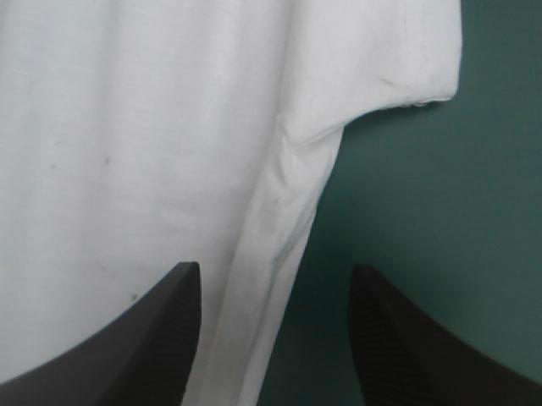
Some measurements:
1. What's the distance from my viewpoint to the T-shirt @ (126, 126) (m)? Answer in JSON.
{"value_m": 0.182}
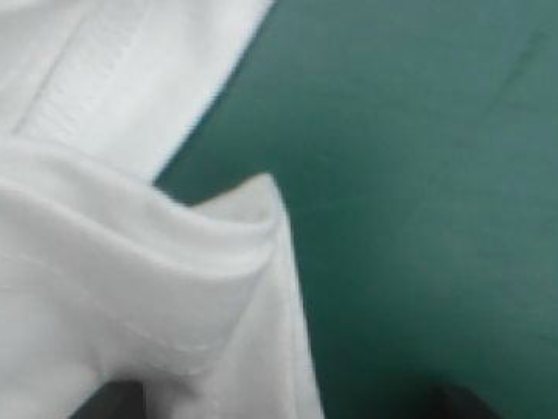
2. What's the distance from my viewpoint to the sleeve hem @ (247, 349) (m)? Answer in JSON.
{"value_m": 0.121}
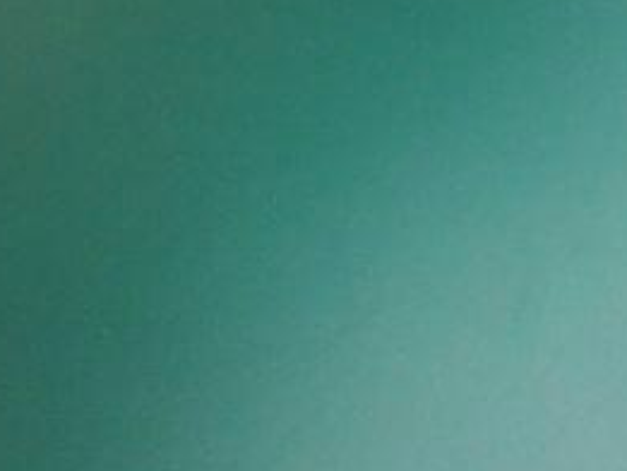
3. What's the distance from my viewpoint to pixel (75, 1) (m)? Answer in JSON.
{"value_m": 0.336}
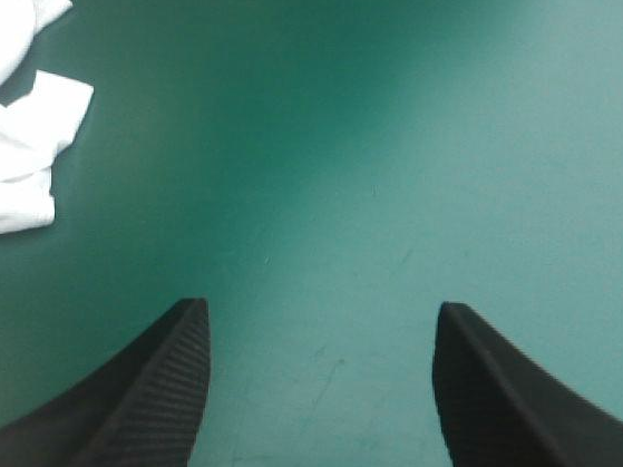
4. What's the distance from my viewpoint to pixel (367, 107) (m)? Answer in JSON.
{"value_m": 0.413}
